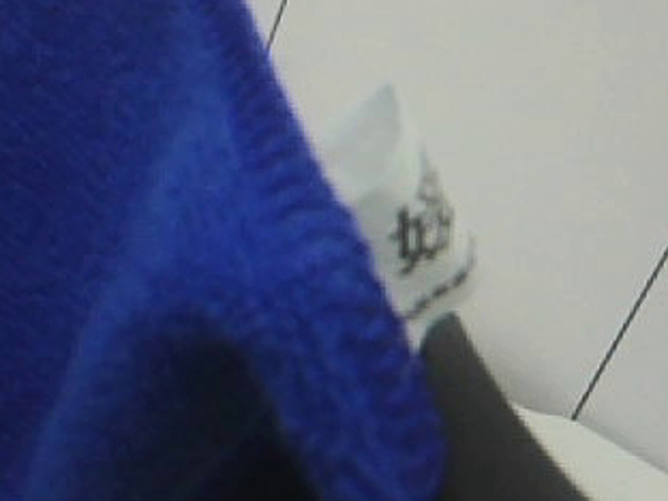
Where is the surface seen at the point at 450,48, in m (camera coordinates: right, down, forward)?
(0.091, -0.158, 0.824)

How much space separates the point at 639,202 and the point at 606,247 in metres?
0.049

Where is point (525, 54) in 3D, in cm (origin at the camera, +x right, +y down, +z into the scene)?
(14.7, -14.9, 80.3)

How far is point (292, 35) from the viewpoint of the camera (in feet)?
2.863

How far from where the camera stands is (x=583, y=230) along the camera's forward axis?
85.7cm

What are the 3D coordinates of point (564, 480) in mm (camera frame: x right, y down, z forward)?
(18, 17, 84)

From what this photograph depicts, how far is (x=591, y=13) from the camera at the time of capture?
76.9 cm

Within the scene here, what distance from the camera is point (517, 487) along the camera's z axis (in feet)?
0.277

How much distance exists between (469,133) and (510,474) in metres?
0.780

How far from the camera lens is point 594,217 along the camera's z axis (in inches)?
33.38

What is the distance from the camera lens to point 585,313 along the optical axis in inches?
35.27

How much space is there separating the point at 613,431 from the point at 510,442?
893 mm

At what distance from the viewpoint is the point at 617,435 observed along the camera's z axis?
0.944 meters

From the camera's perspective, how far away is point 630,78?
0.780 m

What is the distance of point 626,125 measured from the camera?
80.0 centimetres

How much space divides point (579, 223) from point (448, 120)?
0.438 ft

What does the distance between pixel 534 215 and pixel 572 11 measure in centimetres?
17.6
